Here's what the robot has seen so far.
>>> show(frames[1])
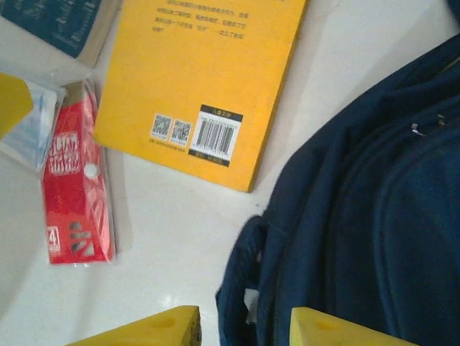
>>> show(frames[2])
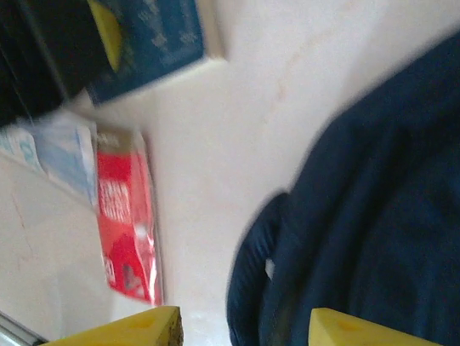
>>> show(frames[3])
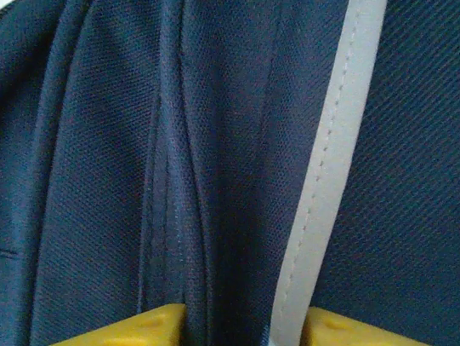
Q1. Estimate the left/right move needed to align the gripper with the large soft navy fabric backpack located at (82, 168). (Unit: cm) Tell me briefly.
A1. About 5.1 cm left.

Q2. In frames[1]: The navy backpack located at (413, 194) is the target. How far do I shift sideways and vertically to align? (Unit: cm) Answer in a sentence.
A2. You'd go 7.5 cm right and 0.9 cm up.

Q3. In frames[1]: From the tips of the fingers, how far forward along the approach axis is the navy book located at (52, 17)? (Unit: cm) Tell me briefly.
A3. Something like 26.0 cm.

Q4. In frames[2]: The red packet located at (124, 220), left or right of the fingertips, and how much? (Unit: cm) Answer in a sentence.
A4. My estimate is 10.6 cm left.

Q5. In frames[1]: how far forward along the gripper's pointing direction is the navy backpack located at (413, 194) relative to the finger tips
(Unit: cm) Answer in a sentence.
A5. It's 6.6 cm.

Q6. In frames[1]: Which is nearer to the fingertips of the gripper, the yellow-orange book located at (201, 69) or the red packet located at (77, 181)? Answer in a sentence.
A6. Closest is the yellow-orange book.

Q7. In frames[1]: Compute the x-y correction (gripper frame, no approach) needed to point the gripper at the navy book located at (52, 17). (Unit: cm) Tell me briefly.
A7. Roughly 17.0 cm left and 8.8 cm up.

